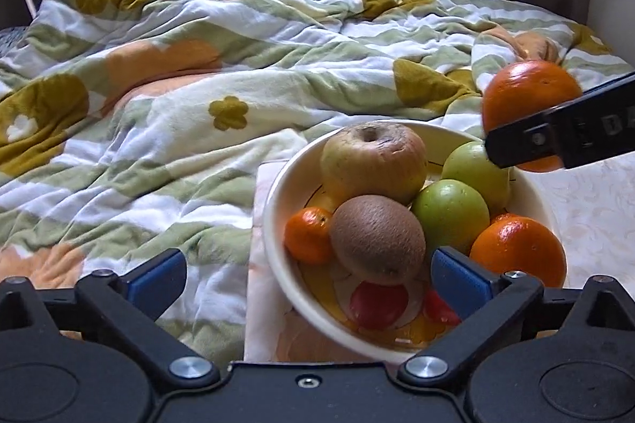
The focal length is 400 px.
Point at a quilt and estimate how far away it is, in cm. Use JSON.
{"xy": [121, 108], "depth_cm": 66.9}
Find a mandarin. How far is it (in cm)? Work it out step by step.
Position in the image: (309, 235)
Edge pixels: (308, 207), (308, 264)
Span in the image = 264 - 207 = 57 px
Actual span ≈ 3.5 cm
Depth = focal length · actual span / span in the image = 400 · 3.5 / 57 = 24.6 cm
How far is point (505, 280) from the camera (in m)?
0.094
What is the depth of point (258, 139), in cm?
63.0
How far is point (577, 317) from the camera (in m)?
0.069
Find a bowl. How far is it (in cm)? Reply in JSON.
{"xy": [274, 210], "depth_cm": 24.5}
